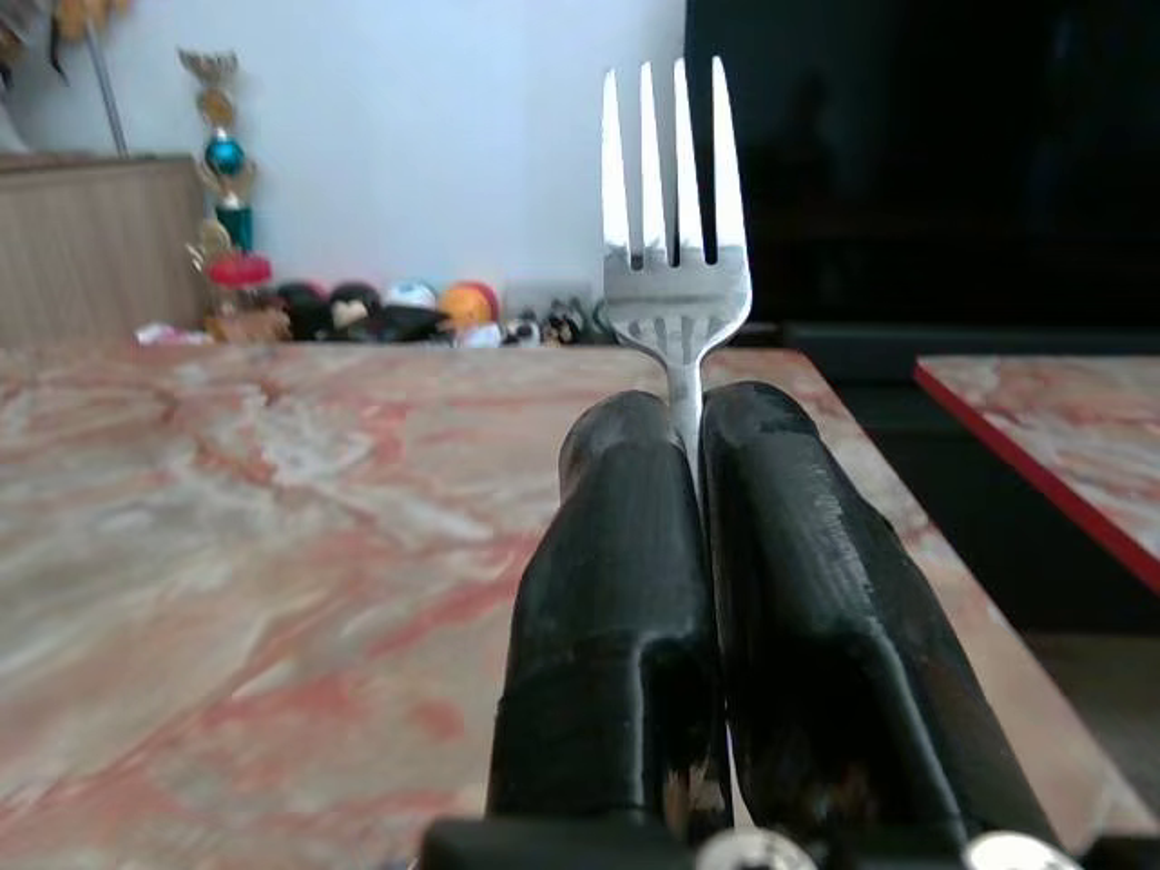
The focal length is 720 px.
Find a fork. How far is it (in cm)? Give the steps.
Position in the image: (671, 309)
Opposite edges: (604, 277), (749, 274)
Apparent size = √((749 − 604)² + (277 − 274)²) = 145 px
Real size ≈ 2.3 cm
Depth = focal length × real size / apparent size = 720 × 2.3 / 145 = 11.4 cm
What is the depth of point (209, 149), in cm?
119.2
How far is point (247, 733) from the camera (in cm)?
28.2
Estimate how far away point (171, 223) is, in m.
1.152
